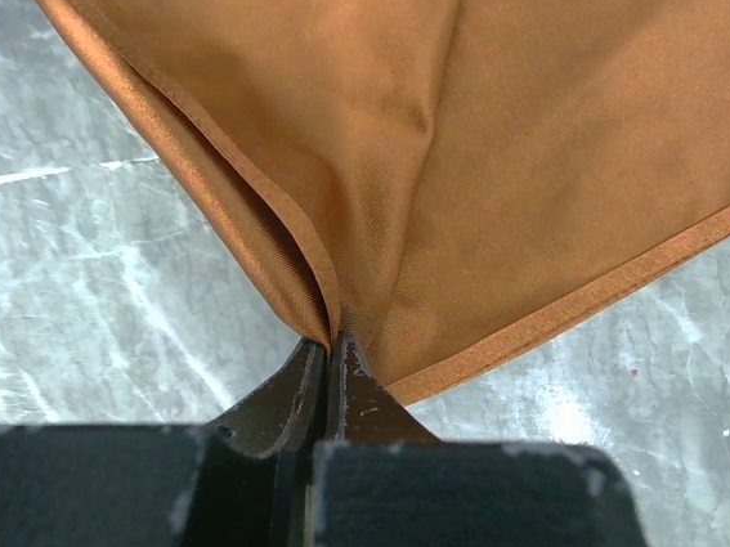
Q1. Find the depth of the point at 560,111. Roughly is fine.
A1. 18 cm

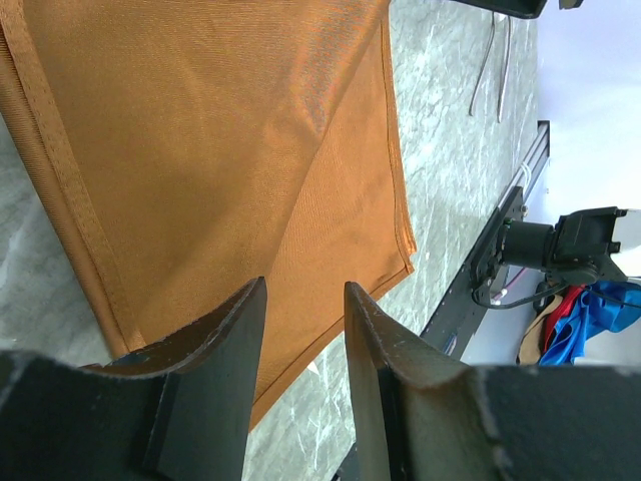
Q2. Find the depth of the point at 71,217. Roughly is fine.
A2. 14 cm

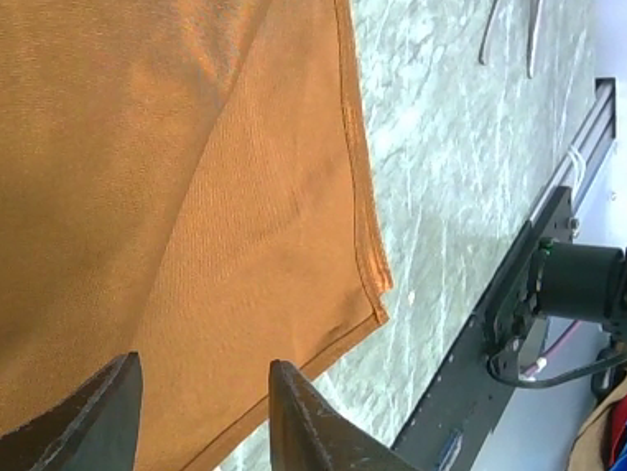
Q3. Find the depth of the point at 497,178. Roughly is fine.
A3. 50 cm

